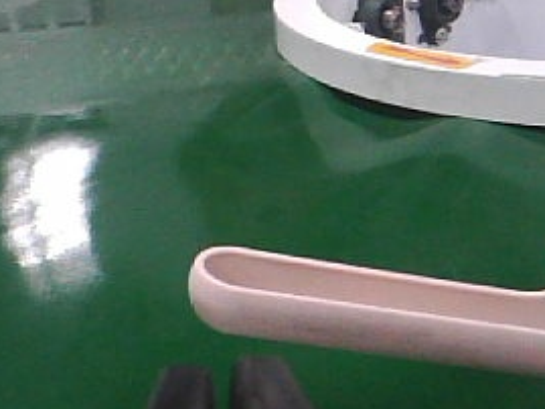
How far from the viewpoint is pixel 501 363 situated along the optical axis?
315mm

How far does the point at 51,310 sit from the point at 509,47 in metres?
0.82

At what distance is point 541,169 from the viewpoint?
60.2cm

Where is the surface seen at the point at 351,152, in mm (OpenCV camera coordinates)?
(51, -33, 646)

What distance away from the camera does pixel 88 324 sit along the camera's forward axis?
1.544ft

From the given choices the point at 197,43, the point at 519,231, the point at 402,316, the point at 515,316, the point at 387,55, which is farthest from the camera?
the point at 197,43

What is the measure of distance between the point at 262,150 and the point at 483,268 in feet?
0.68

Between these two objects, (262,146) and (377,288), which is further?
(262,146)

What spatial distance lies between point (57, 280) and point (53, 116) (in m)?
0.27

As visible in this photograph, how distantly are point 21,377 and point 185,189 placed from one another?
20.7cm

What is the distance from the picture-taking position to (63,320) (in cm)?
47.6

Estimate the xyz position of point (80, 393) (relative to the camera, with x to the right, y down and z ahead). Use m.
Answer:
(-0.081, 0.080, 0.419)

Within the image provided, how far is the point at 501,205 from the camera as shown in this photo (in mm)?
562

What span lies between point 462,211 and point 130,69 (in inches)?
15.47

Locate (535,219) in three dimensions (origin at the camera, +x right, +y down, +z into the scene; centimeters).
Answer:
(14.0, 0.8, 54.3)

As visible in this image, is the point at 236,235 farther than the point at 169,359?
Yes

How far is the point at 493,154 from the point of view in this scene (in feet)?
2.05

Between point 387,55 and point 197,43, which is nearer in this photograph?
point 387,55

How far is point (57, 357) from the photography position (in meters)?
0.45

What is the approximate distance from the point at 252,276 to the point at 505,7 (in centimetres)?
91.8

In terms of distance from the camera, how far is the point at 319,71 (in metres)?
0.76

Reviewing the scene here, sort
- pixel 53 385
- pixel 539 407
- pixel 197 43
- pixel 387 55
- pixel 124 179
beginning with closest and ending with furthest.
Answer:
1. pixel 539 407
2. pixel 53 385
3. pixel 124 179
4. pixel 387 55
5. pixel 197 43

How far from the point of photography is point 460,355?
313 millimetres
